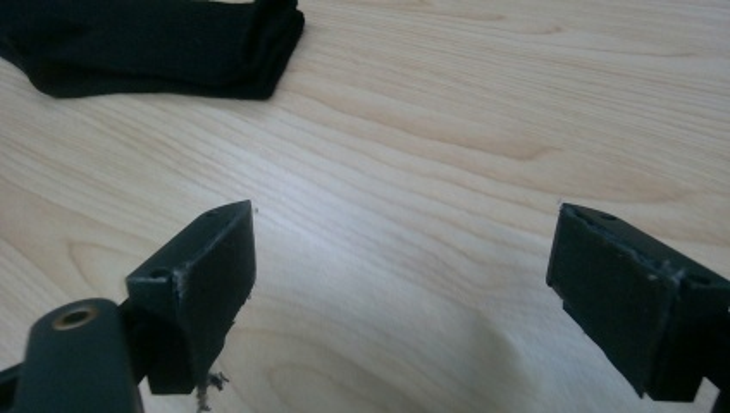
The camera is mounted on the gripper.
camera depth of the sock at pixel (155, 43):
20.0 cm
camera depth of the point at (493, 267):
13.0 cm
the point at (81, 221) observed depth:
15.2 cm
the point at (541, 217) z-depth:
14.1 cm
